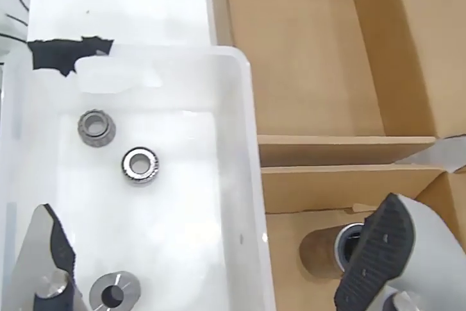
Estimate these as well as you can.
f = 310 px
Prompt: If the dark cylindrical sleeve @ (322, 252) started tipping sideways toward the bearings @ (97, 127), which side of the dark cylindrical sleeve @ (322, 252), right or left as the camera sees it, would need a brace?
Response: left

Prompt: Moving your eyes upward from the bottom of the picture, which do you hit first: the bearings @ (97, 127) or the bushing @ (115, 295)?
Response: the bushing

Prompt: To tow the bearings @ (97, 127) further from the centre of the photo, which side of it should the rope be tied to, right or left?
Response: left

Prompt: After a horizontal flip of the picture, would the bushing @ (115, 295) sit further to the left or right than the dark cylindrical sleeve @ (322, 252)?
Response: right

Prompt: Which side of the photo, top or bottom, should a crop start from so that the bearings @ (97, 127) disappears before the bushing @ (115, 295)?
Response: top

